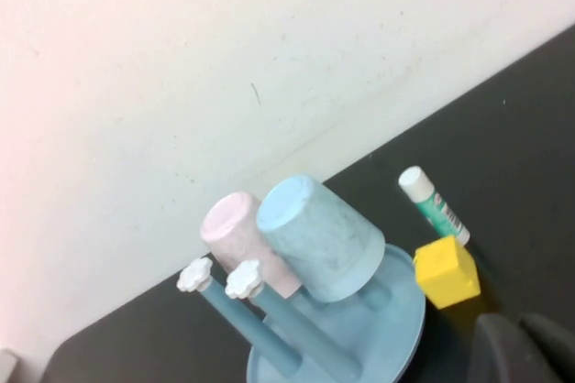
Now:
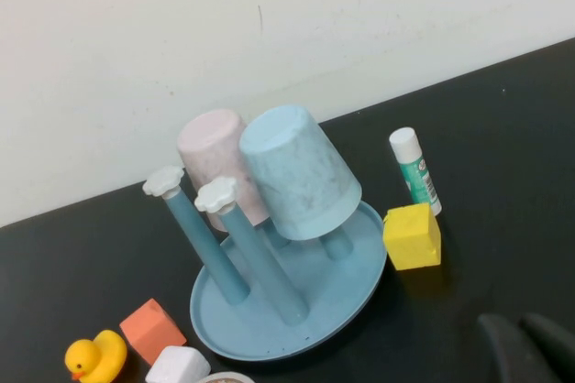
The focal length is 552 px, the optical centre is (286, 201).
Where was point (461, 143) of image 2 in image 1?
[473, 165]
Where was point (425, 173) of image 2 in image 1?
[443, 205]
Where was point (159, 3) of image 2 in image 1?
[159, 104]
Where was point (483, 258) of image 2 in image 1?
[521, 279]
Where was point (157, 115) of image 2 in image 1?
[181, 204]
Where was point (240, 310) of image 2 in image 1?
[297, 380]
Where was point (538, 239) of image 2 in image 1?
[570, 248]
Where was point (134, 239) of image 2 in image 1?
[185, 327]
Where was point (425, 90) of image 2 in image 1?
[427, 119]
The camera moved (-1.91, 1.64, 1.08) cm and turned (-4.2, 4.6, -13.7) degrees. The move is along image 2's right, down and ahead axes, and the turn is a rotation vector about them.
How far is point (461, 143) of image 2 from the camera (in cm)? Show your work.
Match in image 1: (473, 165)
Lens distortion: small
Without the rotation = (473, 165) rotated by (4.2, -4.6, 13.7) degrees = (434, 165)
Parallax in x = 434 - 461 = -27 px
Pixels from centre = 434 - 286 = 148 px
Depth = (focal length * move right - pixels from centre * move ahead) / parallax = (552 * (-1.91) - 148 * 1.08) / (-27) = (-1054.32 - 159.84) / (-27) = -1214.16 / (-27) = 45.0 cm
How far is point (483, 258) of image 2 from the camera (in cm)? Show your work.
Match in image 1: (521, 279)
Lens distortion: small
Without the rotation = (521, 279) rotated by (4.2, -4.6, 13.7) degrees = (449, 283)
Parallax in x = 449 - 483 = -34 px
Pixels from centre = 449 - 286 = 163 px
Depth = (focal length * move right - pixels from centre * move ahead) / parallax = (552 * (-1.91) - 163 * 1.08) / (-34) = (-1054.32 - 176.04) / (-34) = -1230.36 / (-34) = 36.2 cm
